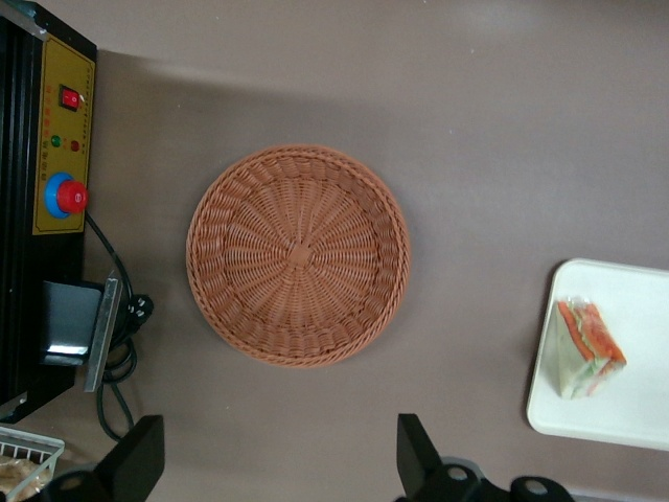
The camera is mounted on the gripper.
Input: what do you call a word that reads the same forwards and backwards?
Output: a palindrome
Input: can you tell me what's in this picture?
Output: a round wicker basket sits on a grey surface between a black machine with a yellow control panel and a white tray holding a wrapped sandwich.
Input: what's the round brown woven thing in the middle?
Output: a wicker basket
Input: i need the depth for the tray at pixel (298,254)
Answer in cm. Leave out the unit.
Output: 56.5
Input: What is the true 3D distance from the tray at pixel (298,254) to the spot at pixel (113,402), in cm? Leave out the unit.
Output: 35.9
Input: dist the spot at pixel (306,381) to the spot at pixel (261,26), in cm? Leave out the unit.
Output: 50.5
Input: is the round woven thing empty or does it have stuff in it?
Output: it's empty.
